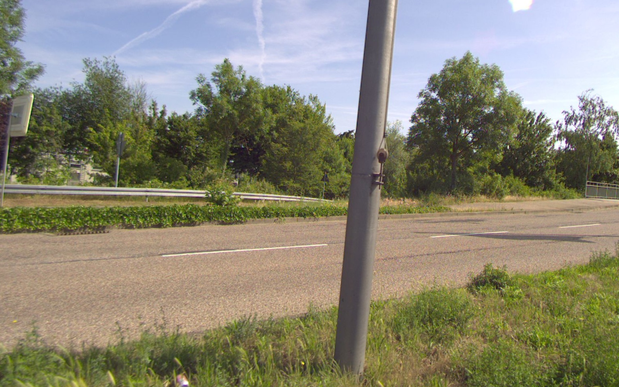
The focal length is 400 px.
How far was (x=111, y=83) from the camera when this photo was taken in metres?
35.0

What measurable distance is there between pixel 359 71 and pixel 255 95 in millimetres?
19830

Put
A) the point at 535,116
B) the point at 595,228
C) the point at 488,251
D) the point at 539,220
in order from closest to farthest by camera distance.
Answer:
the point at 488,251, the point at 595,228, the point at 539,220, the point at 535,116

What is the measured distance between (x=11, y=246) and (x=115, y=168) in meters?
14.1

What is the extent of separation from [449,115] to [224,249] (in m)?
16.3

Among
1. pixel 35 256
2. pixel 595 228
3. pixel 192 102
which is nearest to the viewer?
pixel 35 256

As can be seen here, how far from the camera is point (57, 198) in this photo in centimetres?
1595

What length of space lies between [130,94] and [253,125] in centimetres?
1886

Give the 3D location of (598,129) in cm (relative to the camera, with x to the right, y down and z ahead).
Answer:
(2263, -484, 2998)

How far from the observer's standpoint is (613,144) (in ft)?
109

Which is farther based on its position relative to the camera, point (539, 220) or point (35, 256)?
point (539, 220)

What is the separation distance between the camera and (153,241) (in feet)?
25.5

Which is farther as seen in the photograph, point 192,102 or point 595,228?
point 192,102

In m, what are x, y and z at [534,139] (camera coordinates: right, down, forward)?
(16.14, -3.73, 27.68)

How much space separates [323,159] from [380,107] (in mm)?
40062

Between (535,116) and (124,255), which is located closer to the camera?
(124,255)

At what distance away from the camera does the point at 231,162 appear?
5569cm

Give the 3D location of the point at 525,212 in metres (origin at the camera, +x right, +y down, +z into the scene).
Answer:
(9.59, 0.80, 17.24)

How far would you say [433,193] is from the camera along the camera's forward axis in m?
18.5

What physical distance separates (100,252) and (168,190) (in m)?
12.9

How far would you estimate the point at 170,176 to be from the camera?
838 inches

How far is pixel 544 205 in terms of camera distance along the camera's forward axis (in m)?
20.1

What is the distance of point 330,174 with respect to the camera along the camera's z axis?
40698 millimetres
